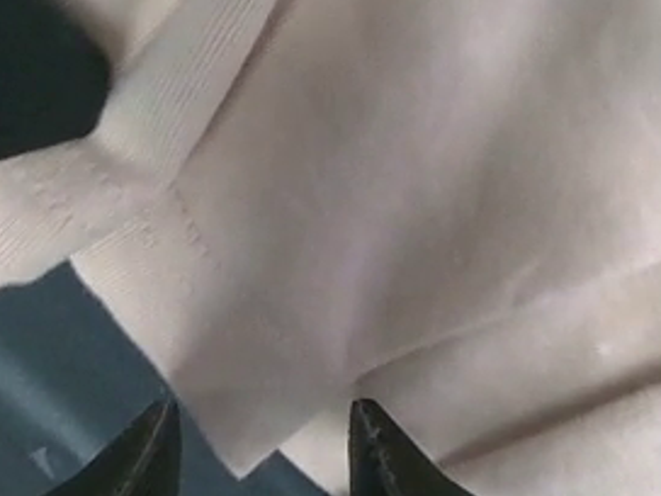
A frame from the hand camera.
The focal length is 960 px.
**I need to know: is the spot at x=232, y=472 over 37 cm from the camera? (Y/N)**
N

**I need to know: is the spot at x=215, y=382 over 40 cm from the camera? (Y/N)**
N

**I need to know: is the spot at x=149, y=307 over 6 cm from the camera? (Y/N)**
Y

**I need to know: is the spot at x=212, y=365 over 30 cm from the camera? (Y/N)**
N

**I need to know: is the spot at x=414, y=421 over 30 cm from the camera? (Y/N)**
N

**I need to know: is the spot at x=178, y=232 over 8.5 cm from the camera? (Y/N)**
Y

